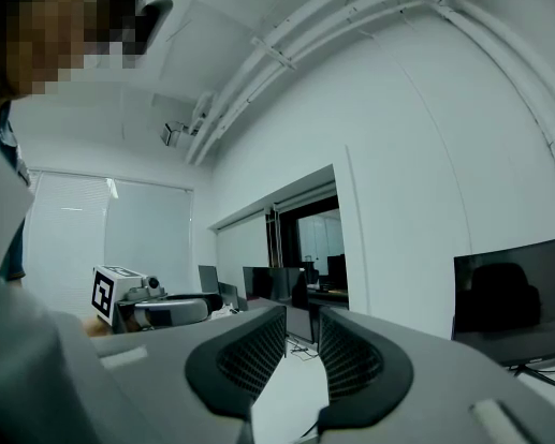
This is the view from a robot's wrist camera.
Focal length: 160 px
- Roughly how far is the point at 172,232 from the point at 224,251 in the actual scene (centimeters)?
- Roughly 80.8 cm in a straight line.
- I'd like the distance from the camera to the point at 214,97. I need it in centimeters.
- 157.0 cm or so.
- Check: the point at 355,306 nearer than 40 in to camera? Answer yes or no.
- yes
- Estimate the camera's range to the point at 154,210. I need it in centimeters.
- I'd say 203.0 cm.
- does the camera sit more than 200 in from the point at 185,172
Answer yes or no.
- no
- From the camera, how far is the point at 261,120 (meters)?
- About 1.585 m from the camera.
